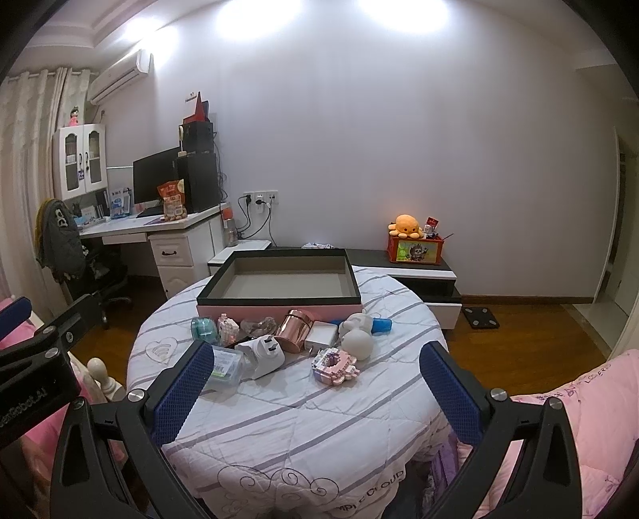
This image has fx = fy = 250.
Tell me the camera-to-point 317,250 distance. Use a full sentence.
From the viewpoint of this photo, point 317,250 is 23.8 inches away.
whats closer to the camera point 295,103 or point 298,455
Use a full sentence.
Between point 295,103 and point 298,455, the one more in the foreground is point 298,455.
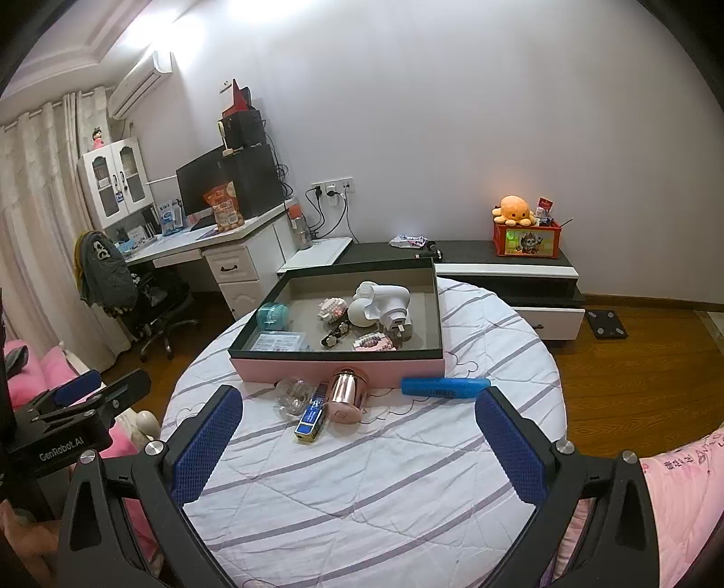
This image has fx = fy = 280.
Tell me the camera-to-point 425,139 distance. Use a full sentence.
From the viewpoint of this photo, point 425,139 is 46.2 inches away.
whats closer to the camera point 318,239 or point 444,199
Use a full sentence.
Between point 318,239 and point 444,199, the one more in the foreground is point 444,199.
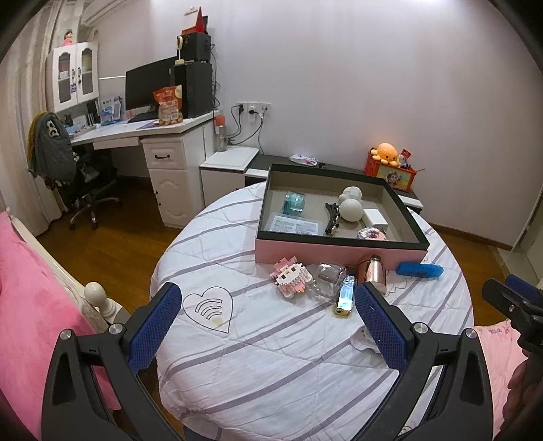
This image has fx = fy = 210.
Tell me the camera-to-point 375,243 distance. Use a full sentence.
From the viewpoint of this photo, point 375,243 is 10.6 inches away.
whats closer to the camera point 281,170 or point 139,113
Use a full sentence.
Between point 281,170 and point 139,113, the one more in the foreground is point 281,170.
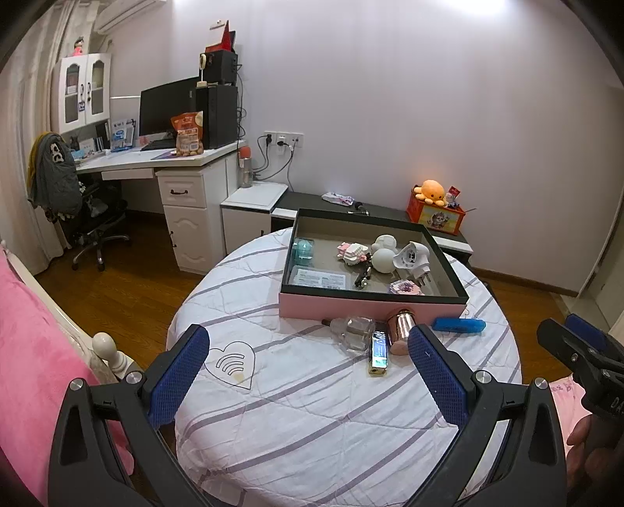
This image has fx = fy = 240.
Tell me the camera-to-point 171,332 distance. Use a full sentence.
From the viewpoint of this photo, point 171,332 is 12.1 inches away.
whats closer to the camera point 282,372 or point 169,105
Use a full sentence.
Between point 282,372 and point 169,105, the one more in the foreground is point 282,372.
